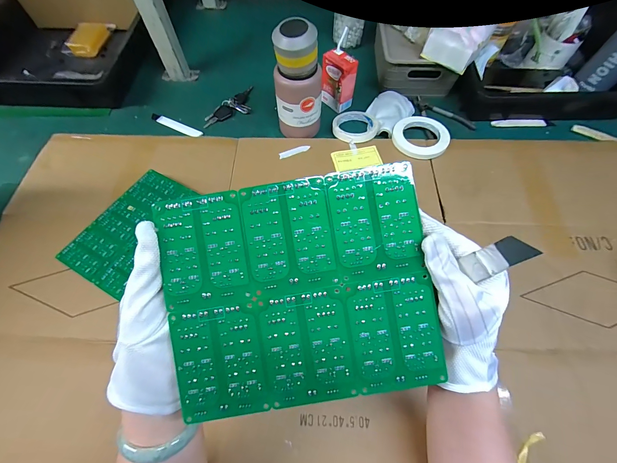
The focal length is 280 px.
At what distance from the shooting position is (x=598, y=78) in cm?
59.3

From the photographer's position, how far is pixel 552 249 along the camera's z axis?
1.517 feet

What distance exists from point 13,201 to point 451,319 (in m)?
0.72

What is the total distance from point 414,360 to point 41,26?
1.19 meters

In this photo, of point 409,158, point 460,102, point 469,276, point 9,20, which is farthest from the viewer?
point 9,20

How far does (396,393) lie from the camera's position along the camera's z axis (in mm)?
376

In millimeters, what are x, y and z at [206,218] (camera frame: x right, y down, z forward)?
(-82, -11, 228)

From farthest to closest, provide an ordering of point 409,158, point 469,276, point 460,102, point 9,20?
point 9,20 > point 460,102 > point 409,158 > point 469,276

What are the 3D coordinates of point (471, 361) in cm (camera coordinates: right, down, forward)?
(13.0, 10.3, 22.6)

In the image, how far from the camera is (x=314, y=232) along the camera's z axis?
0.744ft

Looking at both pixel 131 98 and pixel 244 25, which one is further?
pixel 244 25

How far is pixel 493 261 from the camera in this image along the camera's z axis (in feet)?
0.64

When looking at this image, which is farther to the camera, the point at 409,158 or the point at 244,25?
the point at 244,25

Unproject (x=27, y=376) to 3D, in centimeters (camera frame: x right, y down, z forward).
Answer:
(-42.8, 22.1, 43.1)

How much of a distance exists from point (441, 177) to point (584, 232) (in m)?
0.25

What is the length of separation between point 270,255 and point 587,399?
0.47 metres

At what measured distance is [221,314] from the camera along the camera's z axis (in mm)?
225

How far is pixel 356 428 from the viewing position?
0.36m

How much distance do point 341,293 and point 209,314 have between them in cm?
10.6

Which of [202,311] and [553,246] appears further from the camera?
[553,246]

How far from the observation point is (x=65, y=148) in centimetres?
56.7

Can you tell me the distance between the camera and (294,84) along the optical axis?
51.9 centimetres

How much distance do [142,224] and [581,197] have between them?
72.7 centimetres
